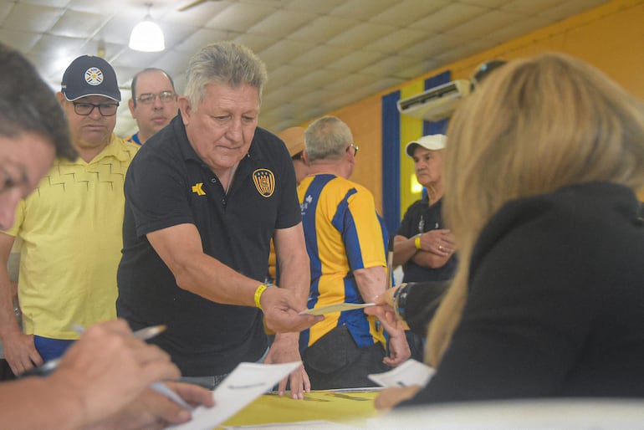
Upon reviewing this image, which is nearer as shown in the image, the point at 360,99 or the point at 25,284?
the point at 25,284

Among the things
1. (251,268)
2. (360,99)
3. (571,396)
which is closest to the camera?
(571,396)

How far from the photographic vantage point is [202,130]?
6.83 feet

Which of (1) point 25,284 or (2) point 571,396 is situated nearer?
(2) point 571,396

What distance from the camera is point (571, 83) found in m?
0.97

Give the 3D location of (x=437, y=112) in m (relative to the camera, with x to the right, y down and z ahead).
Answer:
(1.41, -1.25, 8.40)

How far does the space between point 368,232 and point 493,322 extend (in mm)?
2264

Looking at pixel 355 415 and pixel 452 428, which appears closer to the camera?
pixel 452 428

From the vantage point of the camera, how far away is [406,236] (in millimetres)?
4078

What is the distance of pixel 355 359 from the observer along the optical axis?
9.80 feet

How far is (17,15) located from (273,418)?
652 cm

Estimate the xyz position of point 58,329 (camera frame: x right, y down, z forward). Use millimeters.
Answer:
(-973, 421, 2533)

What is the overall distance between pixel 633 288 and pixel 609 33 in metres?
6.33

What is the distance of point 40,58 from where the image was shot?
8.09 meters

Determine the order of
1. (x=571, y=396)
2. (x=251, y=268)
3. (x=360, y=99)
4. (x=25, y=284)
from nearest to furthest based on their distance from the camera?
(x=571, y=396) < (x=251, y=268) < (x=25, y=284) < (x=360, y=99)

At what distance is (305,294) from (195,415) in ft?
4.01

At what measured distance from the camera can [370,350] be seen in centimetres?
304

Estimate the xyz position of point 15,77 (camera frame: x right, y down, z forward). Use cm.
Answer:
(-41, -18, 92)

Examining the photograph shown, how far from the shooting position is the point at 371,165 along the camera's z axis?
33.5 feet

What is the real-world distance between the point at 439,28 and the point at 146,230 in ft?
19.5

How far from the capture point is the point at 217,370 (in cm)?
211

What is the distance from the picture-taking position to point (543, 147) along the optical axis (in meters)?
0.94

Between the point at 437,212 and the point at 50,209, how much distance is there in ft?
7.01
